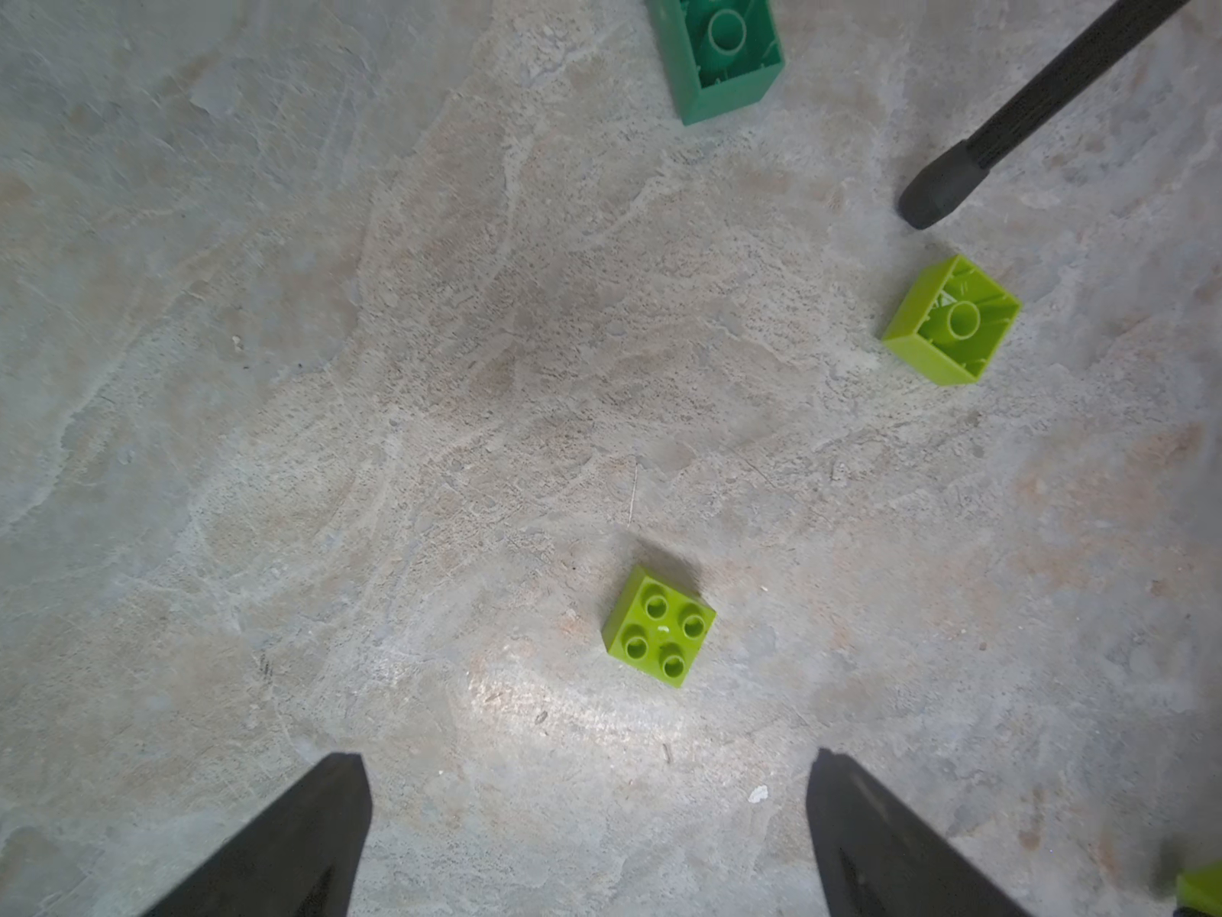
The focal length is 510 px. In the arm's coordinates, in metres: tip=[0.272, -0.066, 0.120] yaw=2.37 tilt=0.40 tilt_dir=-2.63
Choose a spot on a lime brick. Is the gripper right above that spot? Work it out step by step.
Lime brick: pixel (659, 625)
Going straight down, the gripper lands at: (559, 597)
Error right in the picture ≈ 0.035 m
Error up in the picture ≈ -0.006 m
Picture right, in the arm's axes = (cos(yaw), sin(yaw)) = (cos(2.37), sin(2.37)) = (-0.717, 0.697)
Picture up, in the arm's axes = (-sin(yaw), cos(yaw)) = (-0.697, -0.717)
Move = error right * picture right + error up * picture up = 0.035 * (-0.717, 0.697) + (-0.006) * (-0.697, -0.717) = (-0.021, 0.029) m
Target = tip + move = (0.272, -0.066) + (-0.021, 0.029) = (0.251, -0.037) m
Distance to move = sqrt((-0.021)^2 + 0.029^2) = 0.036 m
Lined up (within 0.02 m)? 0.036 >= 0.02, so no
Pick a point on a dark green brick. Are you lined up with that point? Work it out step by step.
Dark green brick: pixel (722, 56)
Going straight down, the gripper lands at: (559, 597)
Error right in the picture ≈ 0.053 m
Error up in the picture ≈ 0.173 m
Picture right, in the arm's axes = (cos(yaw), sin(yaw)) = (cos(2.37), sin(2.37)) = (-0.717, 0.697)
Picture up, in the arm's axes = (-sin(yaw), cos(yaw)) = (-0.697, -0.717)
Move = error right * picture right + error up * picture up = 0.053 * (-0.717, 0.697) + 0.173 * (-0.697, -0.717) = (-0.159, -0.087) m
Target = tip + move = (0.272, -0.066) + (-0.159, -0.087) = (0.113, -0.153) m
Distance to move = sqrt((-0.159)^2 + (-0.087)^2) = 0.181 m
Lined up (within 0.02 m)? 0.181 >= 0.02, so no
